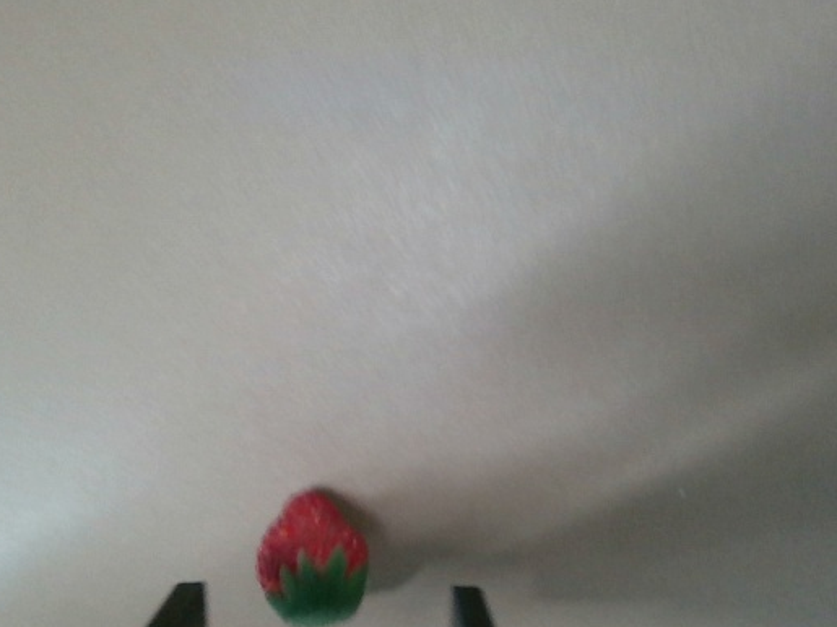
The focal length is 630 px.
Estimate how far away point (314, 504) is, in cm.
19.3
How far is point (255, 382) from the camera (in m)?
0.196
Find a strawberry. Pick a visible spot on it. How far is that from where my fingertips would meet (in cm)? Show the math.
Where the fingertips would meet: at (331, 614), depth ≈ 16.4 cm
Strawberry: at (312, 557), depth ≈ 18.2 cm
Forward = object depth - fingertip depth = 18.2 - 16.4 = 1.8 cm
Right of the fingertips ≈ -0.7 cm
Down from the fingertips ≈ -1.0 cm
Distance = √(forward² + right² + down²) = √(1.8² + (-0.7)² + (-1.0)²) = 2.2 cm
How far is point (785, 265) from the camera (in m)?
0.139
